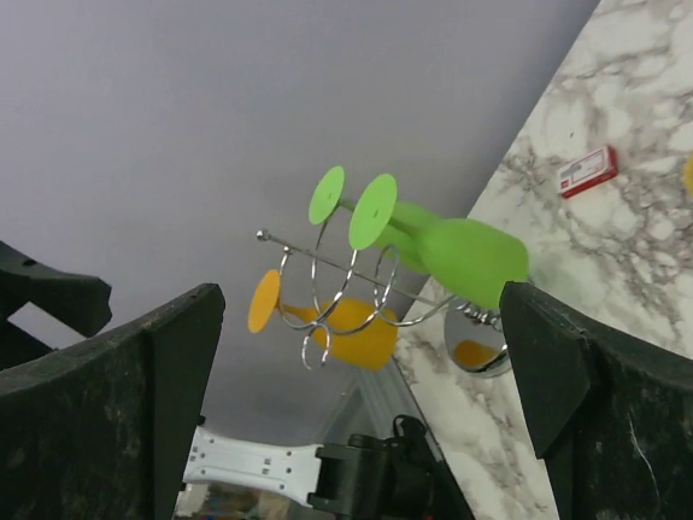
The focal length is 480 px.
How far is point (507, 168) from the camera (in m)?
0.687
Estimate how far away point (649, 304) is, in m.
0.435
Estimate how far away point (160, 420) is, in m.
0.105
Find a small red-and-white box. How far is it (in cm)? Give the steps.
Pixel: (588, 170)
Opposite edges: (556, 187), (616, 157)
Apparent size = sqrt((616 - 556)^2 + (187 - 157)^2) = 67 px
Physical size ≈ 7.3 cm
Depth = focal length * physical size / apparent size = 480 * 7.3 / 67 = 52.3 cm
